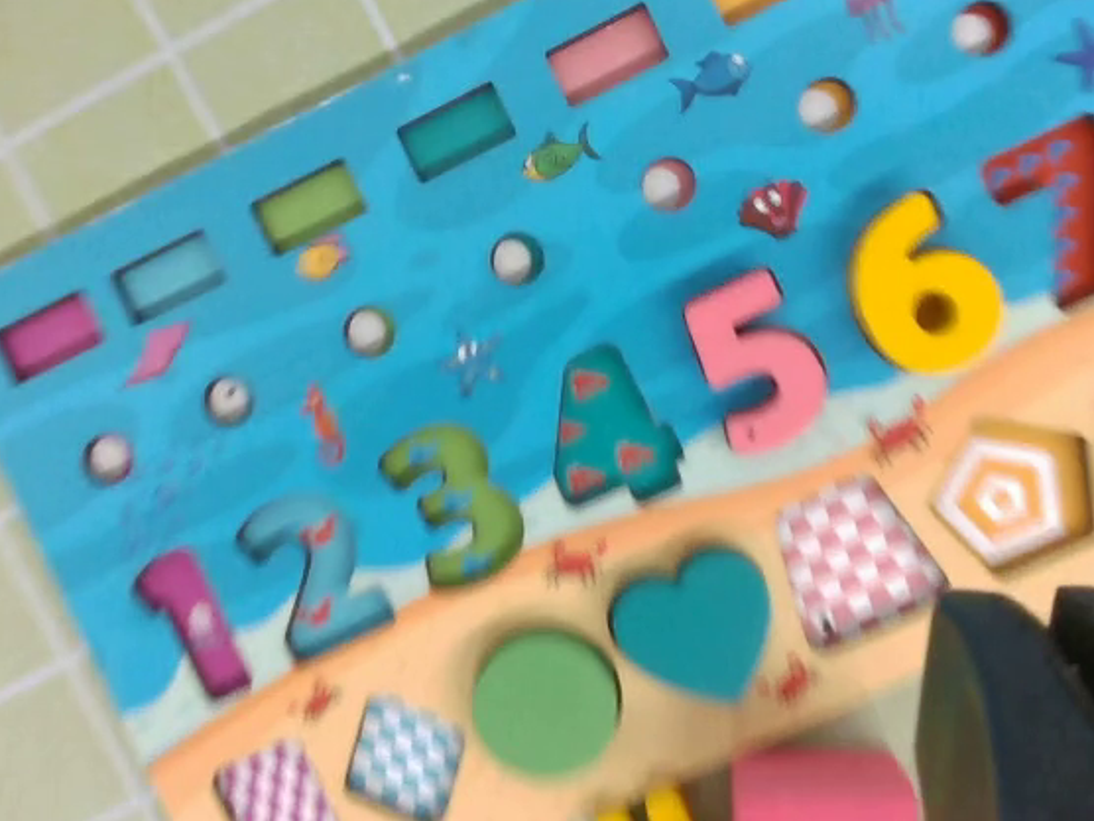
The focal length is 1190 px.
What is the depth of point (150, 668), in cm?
28.7
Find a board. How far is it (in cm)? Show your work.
Location: (512, 443)
Edges: (497, 12), (858, 704)
Size in pixels = sqrt((858 - 497)^2 + (704 - 12)^2) = 781 px
True size: about 17.8 cm
Depth = focal length * true size / size in pixels = 1190 * 17.8 / 781 = 27.1 cm
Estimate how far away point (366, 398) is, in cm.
28.1
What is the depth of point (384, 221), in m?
0.279
